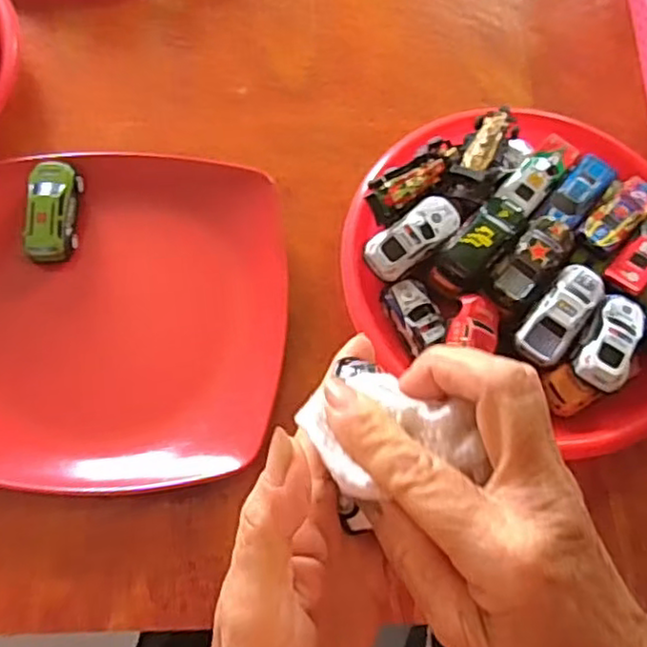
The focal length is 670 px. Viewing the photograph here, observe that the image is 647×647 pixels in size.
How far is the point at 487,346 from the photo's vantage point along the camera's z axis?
0.388 m

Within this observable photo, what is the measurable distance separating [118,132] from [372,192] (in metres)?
0.195

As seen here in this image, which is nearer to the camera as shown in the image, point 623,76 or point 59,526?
point 59,526

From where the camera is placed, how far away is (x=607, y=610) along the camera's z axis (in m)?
0.225

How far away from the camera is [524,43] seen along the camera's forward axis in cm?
49.4

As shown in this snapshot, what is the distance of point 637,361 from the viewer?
398 millimetres

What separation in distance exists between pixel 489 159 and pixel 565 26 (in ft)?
0.566

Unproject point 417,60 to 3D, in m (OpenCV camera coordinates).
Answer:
(0.072, -0.201, 0.490)

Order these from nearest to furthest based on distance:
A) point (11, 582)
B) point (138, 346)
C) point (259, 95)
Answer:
point (11, 582), point (138, 346), point (259, 95)

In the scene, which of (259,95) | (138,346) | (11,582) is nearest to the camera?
(11,582)

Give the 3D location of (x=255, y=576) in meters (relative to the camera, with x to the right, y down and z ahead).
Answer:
(-0.021, 0.077, 0.218)

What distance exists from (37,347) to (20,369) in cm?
1.6

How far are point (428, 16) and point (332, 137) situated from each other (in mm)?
136

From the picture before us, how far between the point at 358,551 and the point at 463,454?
0.063 m

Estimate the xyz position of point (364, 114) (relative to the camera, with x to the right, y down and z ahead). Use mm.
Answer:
(30, -154, 476)

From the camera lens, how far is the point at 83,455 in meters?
0.388

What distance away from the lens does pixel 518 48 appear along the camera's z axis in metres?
0.493

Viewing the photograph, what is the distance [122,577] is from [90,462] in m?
0.063

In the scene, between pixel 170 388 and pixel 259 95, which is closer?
pixel 170 388

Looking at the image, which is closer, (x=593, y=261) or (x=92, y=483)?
(x=92, y=483)

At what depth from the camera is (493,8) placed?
0.506m

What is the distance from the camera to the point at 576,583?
0.713ft

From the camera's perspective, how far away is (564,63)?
19.22 inches
